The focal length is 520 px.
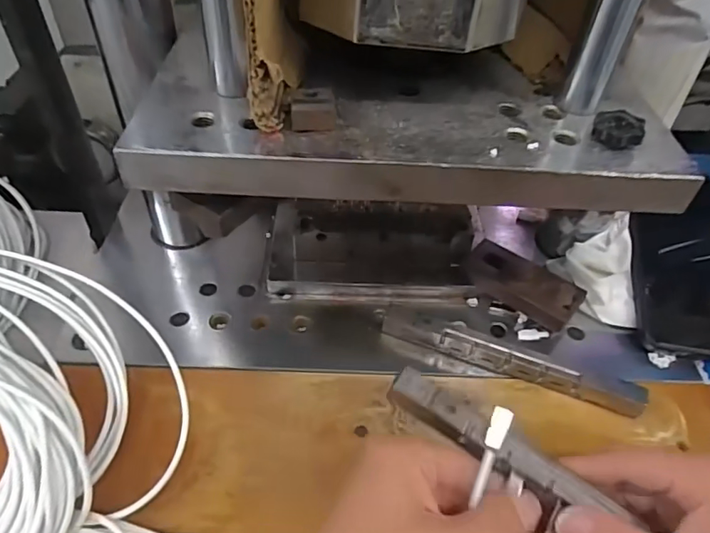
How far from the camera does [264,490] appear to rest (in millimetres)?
307

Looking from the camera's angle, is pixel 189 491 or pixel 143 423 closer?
pixel 189 491

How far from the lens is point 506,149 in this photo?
0.841 feet

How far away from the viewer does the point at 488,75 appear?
30.5cm

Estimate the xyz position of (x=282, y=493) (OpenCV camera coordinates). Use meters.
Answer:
(-0.043, 0.135, 0.307)

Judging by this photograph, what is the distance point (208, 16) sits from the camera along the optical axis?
0.252 m

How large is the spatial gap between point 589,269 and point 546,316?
0.071 m

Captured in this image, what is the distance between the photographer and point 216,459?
0.315 metres

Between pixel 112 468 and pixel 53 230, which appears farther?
pixel 53 230

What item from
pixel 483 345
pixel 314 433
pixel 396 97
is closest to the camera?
pixel 396 97

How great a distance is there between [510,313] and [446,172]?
0.625 feet

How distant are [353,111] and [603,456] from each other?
0.722 ft

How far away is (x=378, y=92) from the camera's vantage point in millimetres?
288

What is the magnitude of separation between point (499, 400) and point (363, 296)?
0.128 m

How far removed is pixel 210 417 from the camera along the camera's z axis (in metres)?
0.331

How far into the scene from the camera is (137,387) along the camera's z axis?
0.341m

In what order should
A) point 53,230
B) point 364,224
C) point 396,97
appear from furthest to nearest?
1. point 53,230
2. point 364,224
3. point 396,97

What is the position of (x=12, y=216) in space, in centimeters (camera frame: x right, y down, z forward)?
(-28.2, -4.1, 42.5)

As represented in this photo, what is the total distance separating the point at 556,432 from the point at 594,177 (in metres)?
0.166

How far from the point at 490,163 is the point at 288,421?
20.3 centimetres

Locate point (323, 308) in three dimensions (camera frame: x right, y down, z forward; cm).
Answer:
(-2.4, 3.2, 39.5)

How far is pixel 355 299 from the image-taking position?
409mm

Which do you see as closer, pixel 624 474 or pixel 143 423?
pixel 624 474
